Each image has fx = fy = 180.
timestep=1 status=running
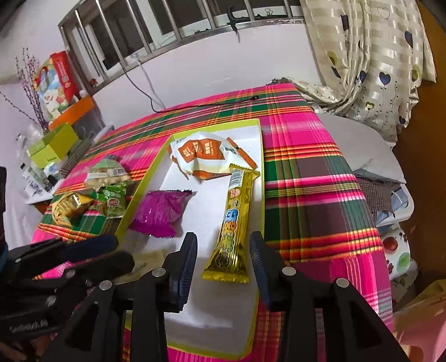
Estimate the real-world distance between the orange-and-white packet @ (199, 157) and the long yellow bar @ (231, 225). 90 millimetres
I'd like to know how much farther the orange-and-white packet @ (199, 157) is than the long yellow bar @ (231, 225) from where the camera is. 54 millimetres
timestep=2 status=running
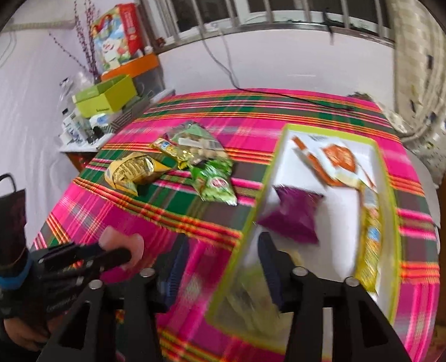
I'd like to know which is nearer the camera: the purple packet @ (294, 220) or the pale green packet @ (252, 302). the pale green packet
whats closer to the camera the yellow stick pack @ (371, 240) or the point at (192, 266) the yellow stick pack @ (371, 240)
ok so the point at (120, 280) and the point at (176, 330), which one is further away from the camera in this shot the point at (120, 280)
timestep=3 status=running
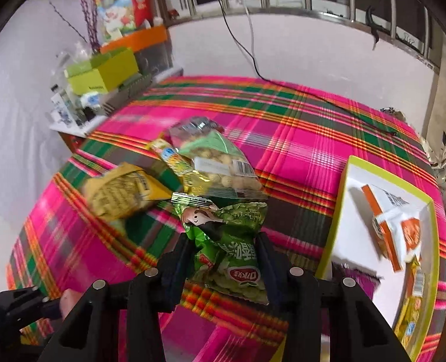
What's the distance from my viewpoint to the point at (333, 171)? 201 millimetres
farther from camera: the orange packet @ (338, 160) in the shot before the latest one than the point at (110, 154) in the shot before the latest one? no
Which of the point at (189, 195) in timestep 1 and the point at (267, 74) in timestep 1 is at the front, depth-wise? the point at (189, 195) in timestep 1
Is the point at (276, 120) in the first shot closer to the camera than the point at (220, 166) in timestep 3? no
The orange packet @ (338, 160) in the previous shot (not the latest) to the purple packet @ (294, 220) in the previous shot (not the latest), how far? 85 millimetres
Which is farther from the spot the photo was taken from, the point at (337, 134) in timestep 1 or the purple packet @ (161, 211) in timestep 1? the point at (337, 134) in timestep 1
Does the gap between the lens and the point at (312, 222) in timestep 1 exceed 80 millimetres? yes
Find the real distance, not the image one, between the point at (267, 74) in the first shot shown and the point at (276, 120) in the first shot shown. 398 millimetres
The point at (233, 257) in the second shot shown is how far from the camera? 141 millimetres
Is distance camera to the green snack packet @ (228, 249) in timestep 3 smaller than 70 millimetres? no
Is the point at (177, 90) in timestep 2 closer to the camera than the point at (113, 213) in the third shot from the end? no
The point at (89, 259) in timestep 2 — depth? 128 millimetres
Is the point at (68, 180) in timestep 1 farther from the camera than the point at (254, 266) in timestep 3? yes
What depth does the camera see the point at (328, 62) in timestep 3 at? 405 millimetres
